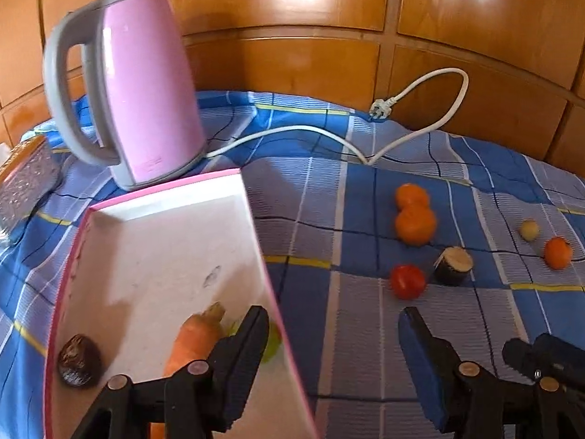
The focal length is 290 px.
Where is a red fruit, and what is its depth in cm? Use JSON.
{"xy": [405, 278], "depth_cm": 21.9}
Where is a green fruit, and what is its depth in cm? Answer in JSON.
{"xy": [278, 339], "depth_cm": 16.5}
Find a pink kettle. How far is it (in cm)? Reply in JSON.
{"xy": [136, 67], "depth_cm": 20.4}
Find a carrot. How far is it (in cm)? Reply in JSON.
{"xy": [200, 331], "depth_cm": 15.7}
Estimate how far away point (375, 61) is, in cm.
39.4
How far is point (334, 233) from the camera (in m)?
0.27
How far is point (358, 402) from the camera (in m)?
0.16
